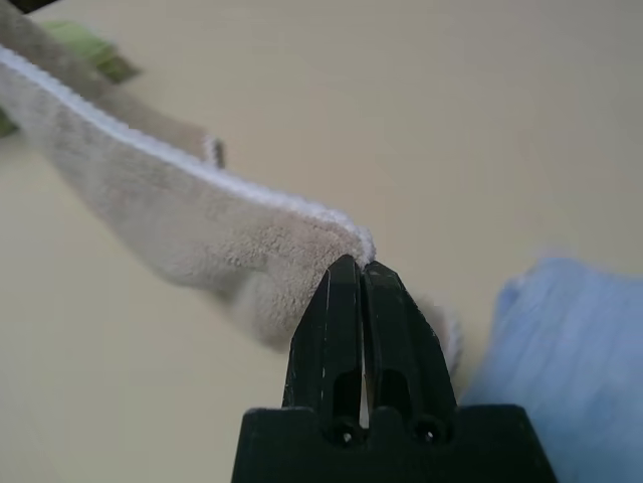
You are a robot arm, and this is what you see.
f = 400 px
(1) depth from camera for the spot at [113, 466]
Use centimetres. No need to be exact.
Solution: Depth: 22 centimetres.
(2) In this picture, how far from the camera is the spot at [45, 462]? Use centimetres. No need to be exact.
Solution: The spot at [45, 462] sits about 23 centimetres away.
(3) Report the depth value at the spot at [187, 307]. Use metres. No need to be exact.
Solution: I'd estimate 0.27 metres.
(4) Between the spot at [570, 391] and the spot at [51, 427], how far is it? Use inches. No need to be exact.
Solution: Looks like 11 inches.
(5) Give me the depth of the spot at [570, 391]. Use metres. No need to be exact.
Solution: It's roughly 0.20 metres from the lens.
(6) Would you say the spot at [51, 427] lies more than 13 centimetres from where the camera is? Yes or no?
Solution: Yes.
